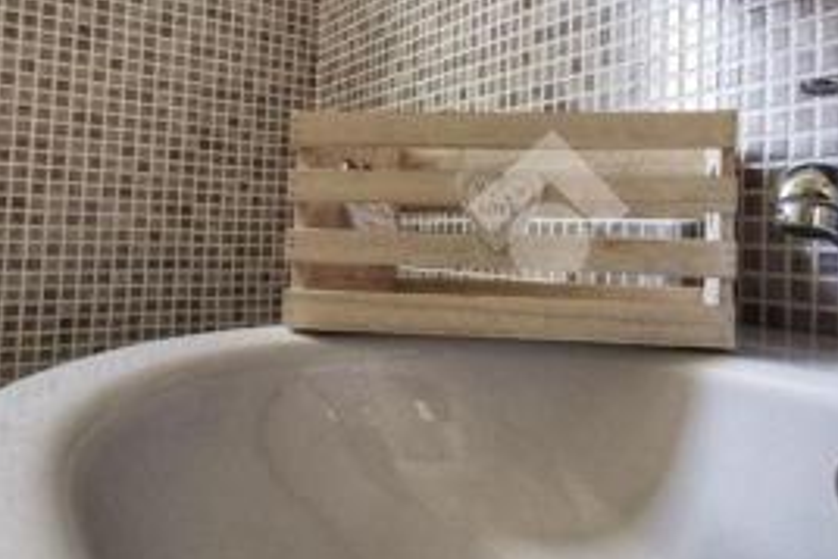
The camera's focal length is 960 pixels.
depth of the wooden slat at 514,316 (centimeters) = 48.1
the wooden crate distance from lens (centimeters) = 49.8
front-most of the spot at pixel 348,188, the spot at pixel 817,507 = spot at pixel 817,507
camera range to the spot at pixel 342,207 (centimeters) = 52.1
range to the spot at pixel 795,451 (centimeters) = 40.5
